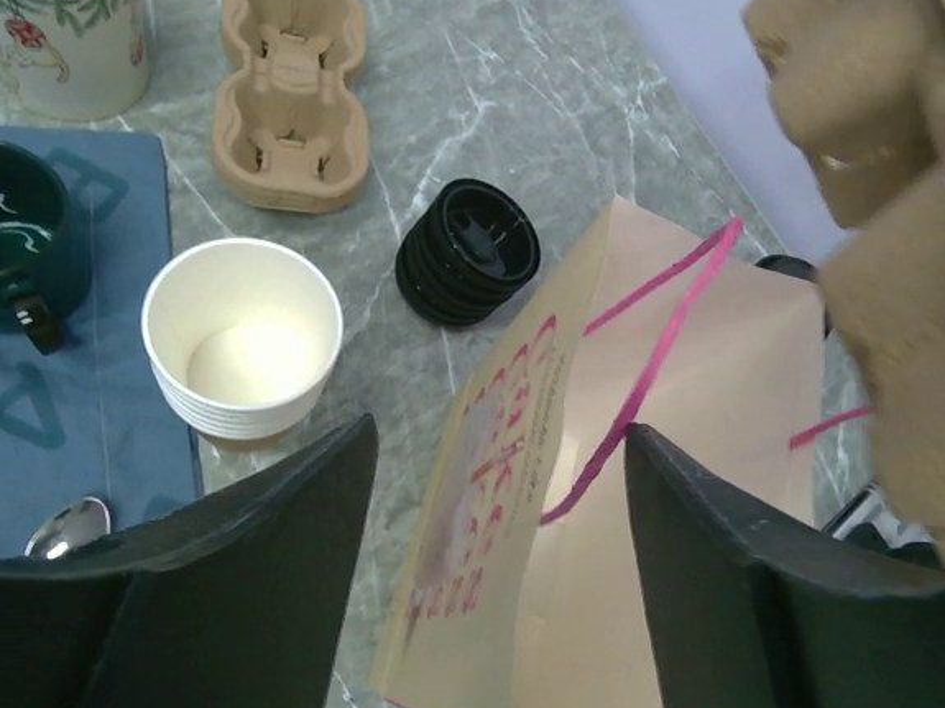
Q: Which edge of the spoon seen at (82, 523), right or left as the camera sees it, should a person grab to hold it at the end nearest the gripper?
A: right
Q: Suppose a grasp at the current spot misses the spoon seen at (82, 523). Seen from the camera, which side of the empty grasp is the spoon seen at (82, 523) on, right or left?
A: left
